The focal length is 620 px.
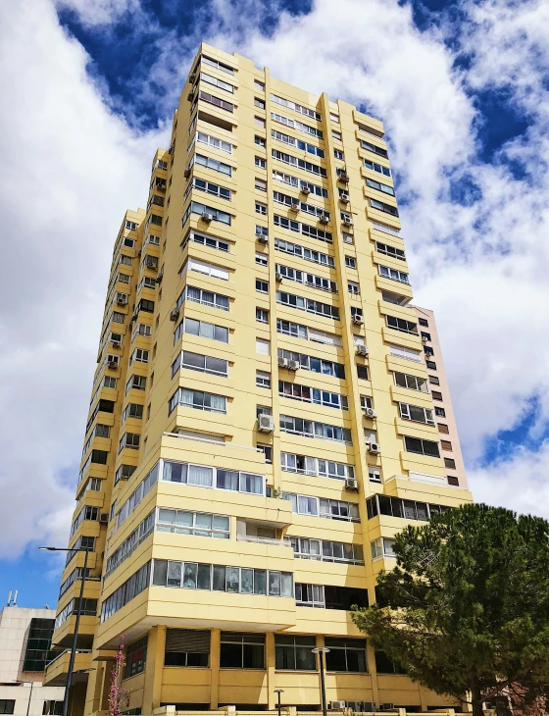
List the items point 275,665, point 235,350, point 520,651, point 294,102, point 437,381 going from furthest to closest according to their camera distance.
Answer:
1. point 437,381
2. point 294,102
3. point 235,350
4. point 275,665
5. point 520,651

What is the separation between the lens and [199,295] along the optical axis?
135 ft

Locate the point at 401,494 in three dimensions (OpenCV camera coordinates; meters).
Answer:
(7.99, 8.60, 39.22)

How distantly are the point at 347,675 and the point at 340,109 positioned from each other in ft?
156

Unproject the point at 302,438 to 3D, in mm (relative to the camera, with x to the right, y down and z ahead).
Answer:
(1836, 5315, 40969)

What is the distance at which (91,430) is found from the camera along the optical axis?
53.3 m

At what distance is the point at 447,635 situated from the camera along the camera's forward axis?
86.9 feet

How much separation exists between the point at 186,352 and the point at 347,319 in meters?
13.8

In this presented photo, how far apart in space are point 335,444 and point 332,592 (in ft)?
31.8

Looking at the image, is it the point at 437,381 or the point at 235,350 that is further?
the point at 437,381

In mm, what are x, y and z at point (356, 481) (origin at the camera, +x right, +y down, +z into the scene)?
(5429, 8159, 41344)

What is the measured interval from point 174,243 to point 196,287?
8.13 metres

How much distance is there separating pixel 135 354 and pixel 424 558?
27.9 m

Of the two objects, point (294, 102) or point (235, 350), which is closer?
point (235, 350)

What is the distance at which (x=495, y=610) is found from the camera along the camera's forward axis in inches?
1058

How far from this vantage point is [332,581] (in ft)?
121

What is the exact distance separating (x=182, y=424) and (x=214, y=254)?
43.5ft

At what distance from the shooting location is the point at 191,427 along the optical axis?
36.4 meters

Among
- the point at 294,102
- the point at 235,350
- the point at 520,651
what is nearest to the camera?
the point at 520,651

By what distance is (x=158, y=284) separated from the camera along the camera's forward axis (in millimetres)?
51188

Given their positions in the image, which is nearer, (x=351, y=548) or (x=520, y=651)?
(x=520, y=651)

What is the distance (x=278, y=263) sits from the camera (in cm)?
4672

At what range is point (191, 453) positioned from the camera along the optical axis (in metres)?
33.8
